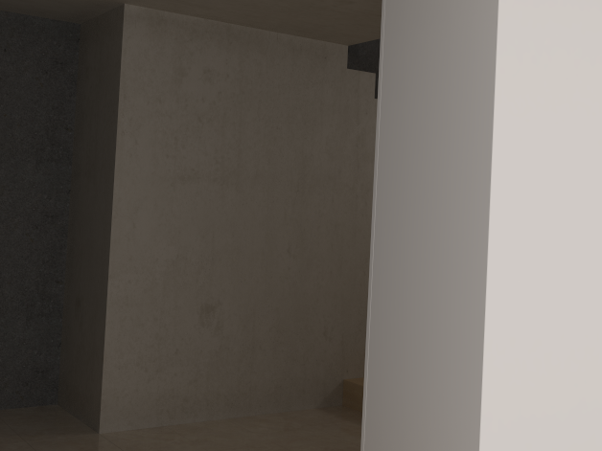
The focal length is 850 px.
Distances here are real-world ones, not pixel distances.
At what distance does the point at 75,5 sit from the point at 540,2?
3.33 metres

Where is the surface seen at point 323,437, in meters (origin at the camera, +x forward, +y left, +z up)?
(5.12, -0.14, -1.25)

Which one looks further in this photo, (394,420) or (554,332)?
(394,420)

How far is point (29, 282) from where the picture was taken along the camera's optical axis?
5605 millimetres

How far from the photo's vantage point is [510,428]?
2641mm

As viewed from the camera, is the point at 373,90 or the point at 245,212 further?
the point at 373,90

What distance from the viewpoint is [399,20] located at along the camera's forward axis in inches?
117

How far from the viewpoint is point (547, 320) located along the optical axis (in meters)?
2.71

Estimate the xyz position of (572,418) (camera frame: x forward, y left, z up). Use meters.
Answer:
(2.80, -0.90, -0.64)

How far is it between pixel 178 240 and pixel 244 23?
4.67 ft

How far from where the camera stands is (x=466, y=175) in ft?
8.69

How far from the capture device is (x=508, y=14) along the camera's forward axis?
2.57 meters

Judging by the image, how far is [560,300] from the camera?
2742 millimetres

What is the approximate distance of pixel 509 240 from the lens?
8.56ft

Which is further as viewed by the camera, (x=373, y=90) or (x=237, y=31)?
(x=373, y=90)

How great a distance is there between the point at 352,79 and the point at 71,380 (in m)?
2.70

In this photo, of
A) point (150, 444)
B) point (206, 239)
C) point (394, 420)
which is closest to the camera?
point (394, 420)

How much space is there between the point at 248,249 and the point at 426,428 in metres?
2.88

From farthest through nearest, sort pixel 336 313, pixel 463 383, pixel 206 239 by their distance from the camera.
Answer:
pixel 336 313, pixel 206 239, pixel 463 383

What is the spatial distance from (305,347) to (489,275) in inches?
131

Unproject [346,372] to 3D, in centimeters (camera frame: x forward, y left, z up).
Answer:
(597, -32, -102)

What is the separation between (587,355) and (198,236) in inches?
118

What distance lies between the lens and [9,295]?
555 cm
